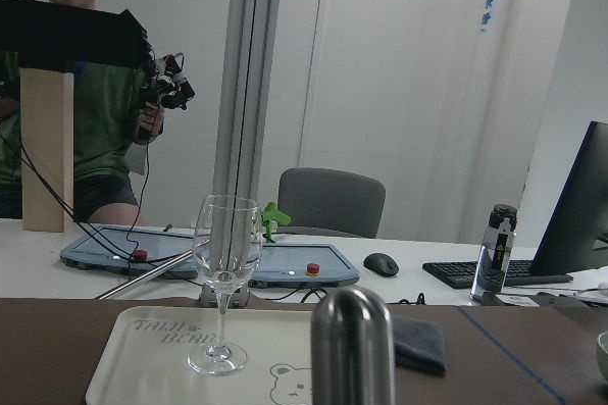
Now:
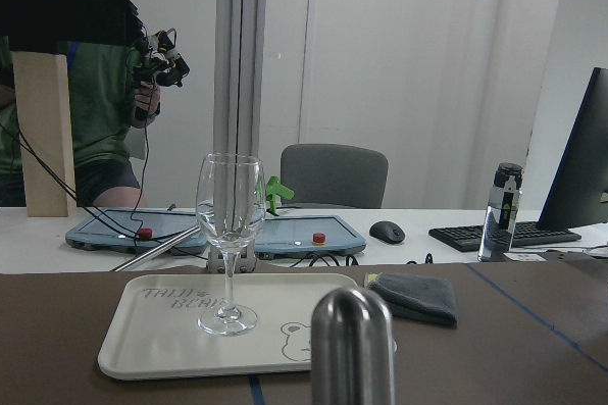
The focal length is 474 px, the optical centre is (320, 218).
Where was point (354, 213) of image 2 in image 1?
[349, 243]
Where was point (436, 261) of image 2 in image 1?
[427, 302]
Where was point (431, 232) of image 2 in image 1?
[424, 266]
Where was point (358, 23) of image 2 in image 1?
[363, 52]
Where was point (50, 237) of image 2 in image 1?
[44, 253]
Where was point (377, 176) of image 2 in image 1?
[374, 205]
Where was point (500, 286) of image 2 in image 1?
[490, 332]
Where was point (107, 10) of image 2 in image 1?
[117, 33]
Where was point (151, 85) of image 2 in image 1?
[156, 106]
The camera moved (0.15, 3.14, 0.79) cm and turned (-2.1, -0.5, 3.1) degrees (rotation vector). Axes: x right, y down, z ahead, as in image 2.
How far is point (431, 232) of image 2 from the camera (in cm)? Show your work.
Same point in image 1: (424, 266)
Lens distortion: small
Corrected for the turn = (424, 266) rotated by (2.1, 0.5, -3.1) degrees = (430, 243)
Parallax in y = 243 - 232 = 11 px
Pixels from centre = 243 - 218 = 25 px
Depth = (focal length · move down - pixels from centre · move ahead) / parallax = (474 · 3.14 - 25 · 0.79) / 11 = (1488.36 - 19.75) / 11 = 1468.61 / 11 = 133.5 cm
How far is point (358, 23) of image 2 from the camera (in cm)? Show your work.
Same point in image 1: (363, 52)
Lens distortion: small
Corrected for the turn = (363, 52) rotated by (2.1, 0.5, -3.1) degrees = (358, 30)
Parallax in y = 30 - 23 = 7 px, too small to triangulate
Depth by eye ≈ 263.1 cm
